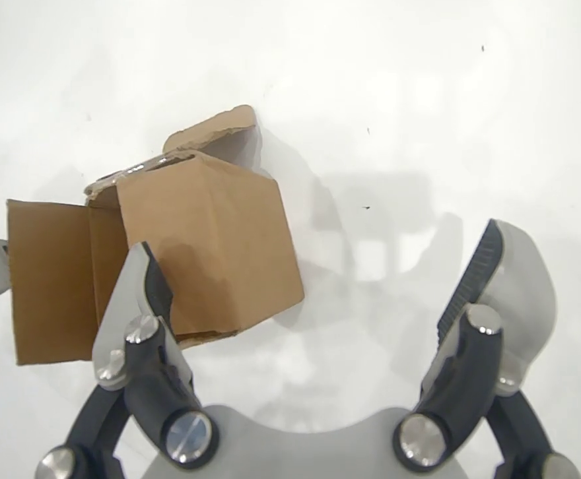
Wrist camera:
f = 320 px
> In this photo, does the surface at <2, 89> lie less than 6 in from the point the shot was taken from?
No
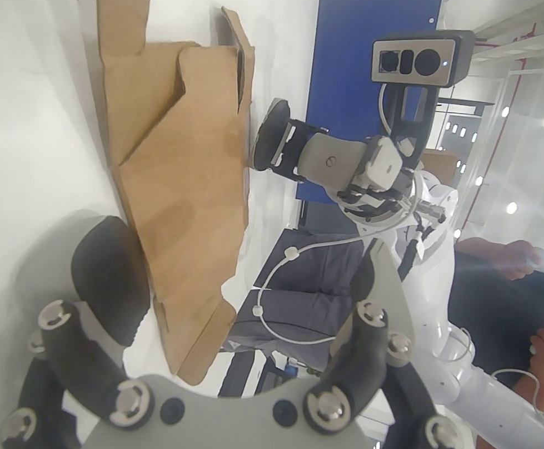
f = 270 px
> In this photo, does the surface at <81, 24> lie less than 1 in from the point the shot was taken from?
No
